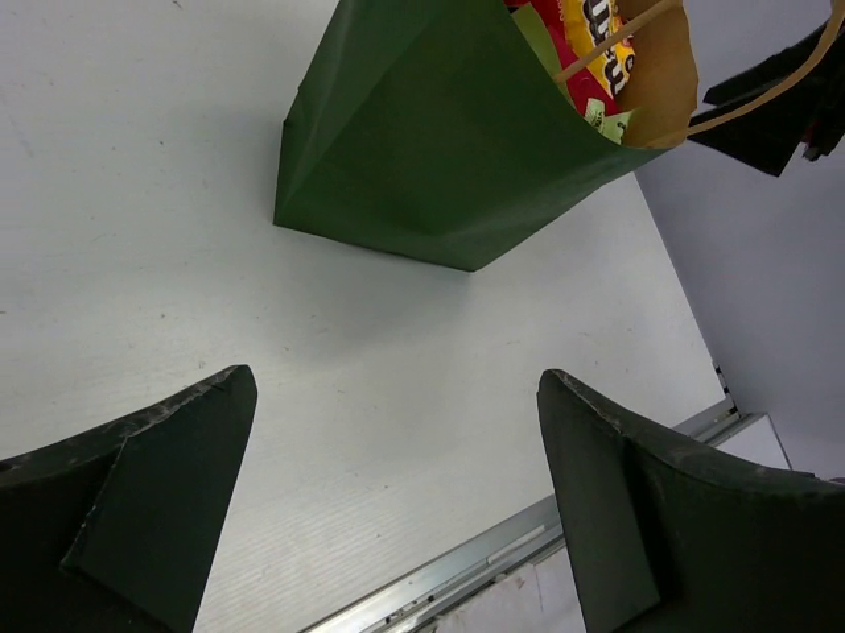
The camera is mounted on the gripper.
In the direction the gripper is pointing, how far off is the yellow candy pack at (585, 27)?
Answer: ~26.6 cm
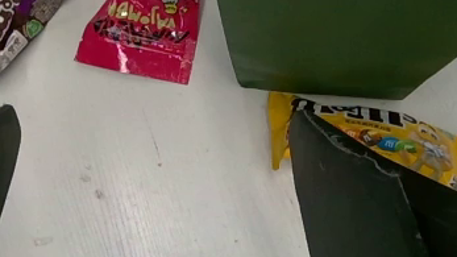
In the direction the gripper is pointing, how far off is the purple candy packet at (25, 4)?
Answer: ~20.1 cm
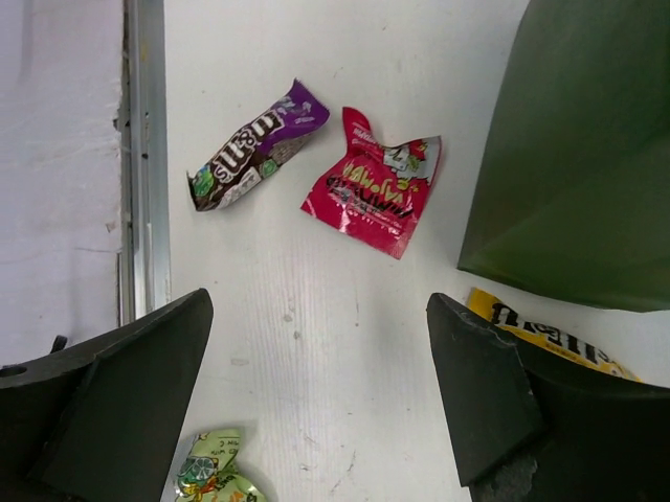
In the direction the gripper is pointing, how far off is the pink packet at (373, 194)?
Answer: ~16.0 cm
